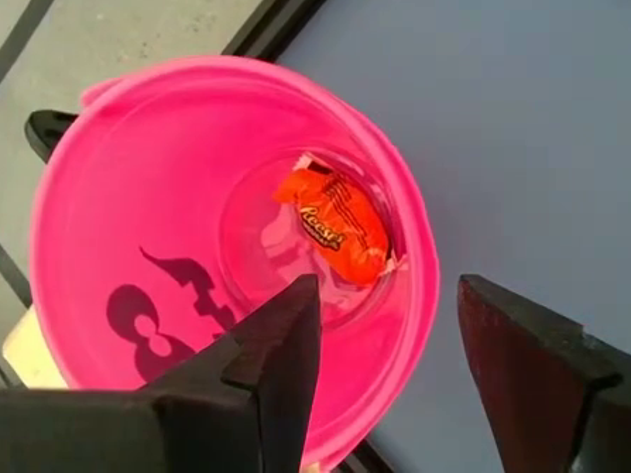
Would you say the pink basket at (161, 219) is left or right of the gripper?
Left.
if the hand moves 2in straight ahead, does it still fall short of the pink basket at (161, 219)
Yes.
